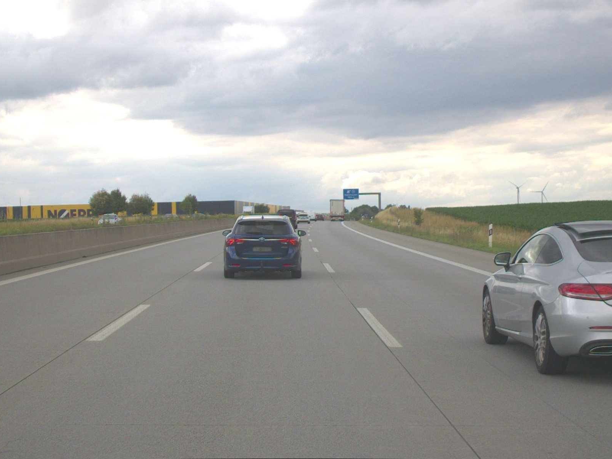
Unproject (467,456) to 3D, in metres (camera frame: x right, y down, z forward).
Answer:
(1.00, 1.40, 8.18)

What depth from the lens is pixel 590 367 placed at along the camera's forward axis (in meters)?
10.9

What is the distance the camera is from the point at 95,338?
1541cm

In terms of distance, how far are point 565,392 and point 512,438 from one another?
2335 millimetres

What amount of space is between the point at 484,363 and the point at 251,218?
15.3m

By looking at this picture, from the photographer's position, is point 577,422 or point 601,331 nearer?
point 577,422

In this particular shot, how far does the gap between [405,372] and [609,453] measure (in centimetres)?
420

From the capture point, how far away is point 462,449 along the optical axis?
854cm

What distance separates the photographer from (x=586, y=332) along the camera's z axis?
35.7 feet

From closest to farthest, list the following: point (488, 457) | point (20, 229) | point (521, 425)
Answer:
point (488, 457)
point (521, 425)
point (20, 229)

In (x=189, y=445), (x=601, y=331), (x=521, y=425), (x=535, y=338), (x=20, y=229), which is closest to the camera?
(x=189, y=445)

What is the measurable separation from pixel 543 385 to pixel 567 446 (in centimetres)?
308

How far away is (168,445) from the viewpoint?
8572 mm

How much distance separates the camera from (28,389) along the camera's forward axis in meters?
11.1

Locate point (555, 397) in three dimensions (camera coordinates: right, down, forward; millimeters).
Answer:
(2077, 1389, 10931)

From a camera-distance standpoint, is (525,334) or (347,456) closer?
(347,456)

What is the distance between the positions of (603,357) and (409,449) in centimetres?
266

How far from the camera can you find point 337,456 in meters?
8.14

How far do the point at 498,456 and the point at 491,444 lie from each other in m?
0.46

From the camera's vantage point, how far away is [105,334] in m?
16.0

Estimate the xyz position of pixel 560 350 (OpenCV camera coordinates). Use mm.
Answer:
(2326, 1094, 12009)

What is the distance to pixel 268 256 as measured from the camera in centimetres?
2760

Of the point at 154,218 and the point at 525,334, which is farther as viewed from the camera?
the point at 154,218
